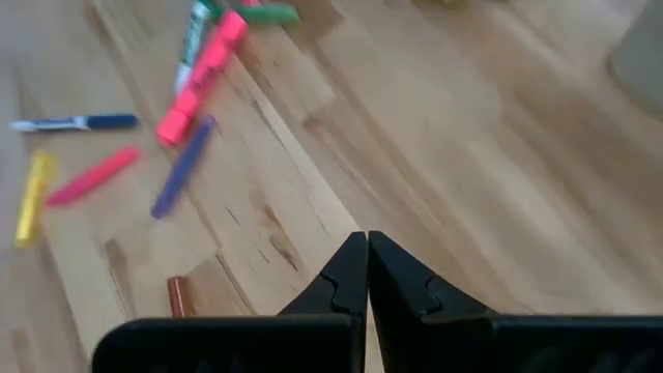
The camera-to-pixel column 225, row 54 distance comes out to twenty-seven centimetres.
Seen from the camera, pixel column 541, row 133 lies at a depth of twenty-one centimetres.
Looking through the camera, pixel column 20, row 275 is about twenty-eight centimetres away.
